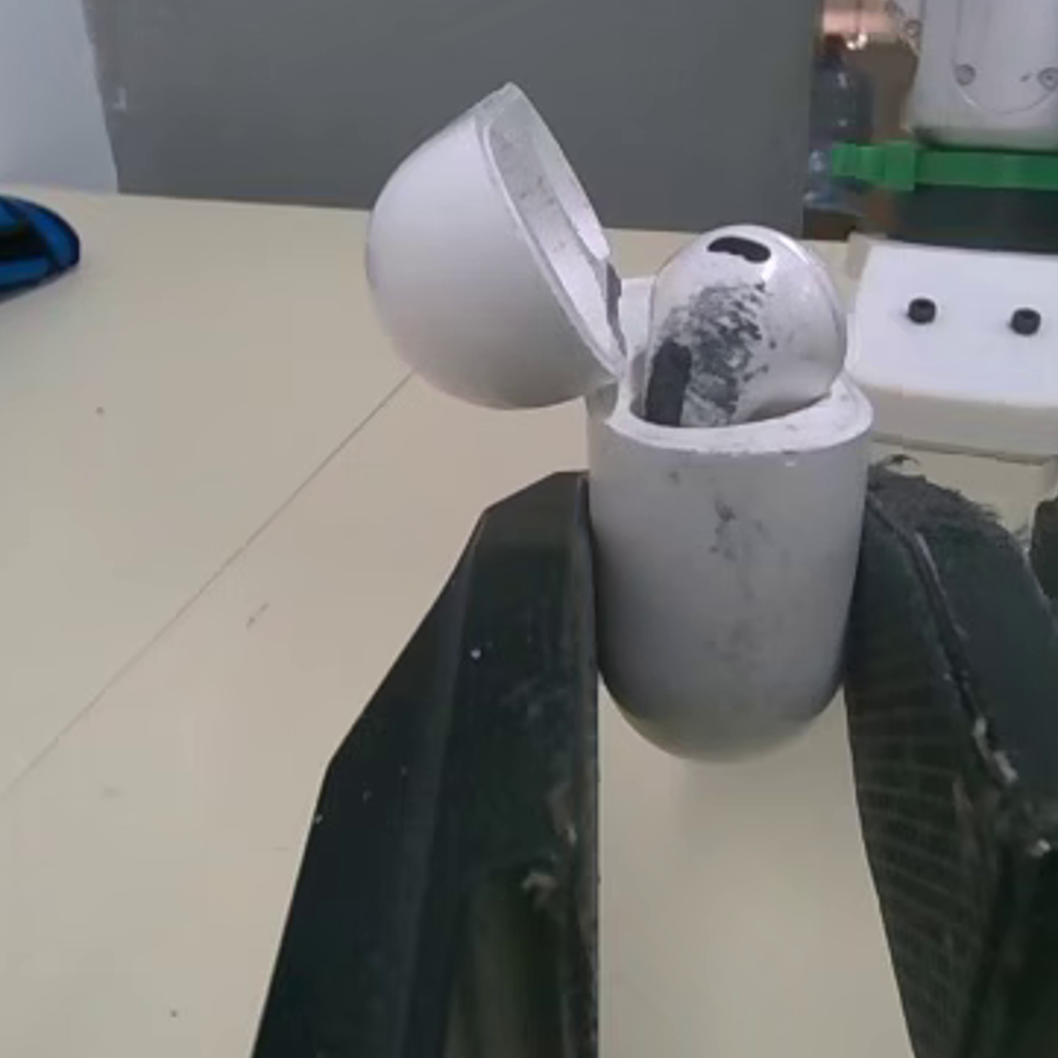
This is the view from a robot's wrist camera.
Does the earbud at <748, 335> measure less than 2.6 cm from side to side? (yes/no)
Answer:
Yes.
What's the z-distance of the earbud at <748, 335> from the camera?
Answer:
I'd say 7.8 cm.
